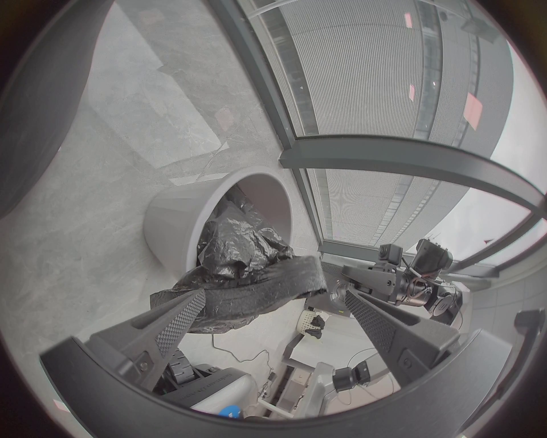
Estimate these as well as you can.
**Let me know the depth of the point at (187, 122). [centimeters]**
28.1 centimeters

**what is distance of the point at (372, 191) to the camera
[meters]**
0.829 meters

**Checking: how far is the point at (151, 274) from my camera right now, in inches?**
10.3 inches

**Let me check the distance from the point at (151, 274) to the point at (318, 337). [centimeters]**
191.7 centimeters

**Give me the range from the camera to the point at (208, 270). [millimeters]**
97 millimeters

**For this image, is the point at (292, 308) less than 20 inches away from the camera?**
no

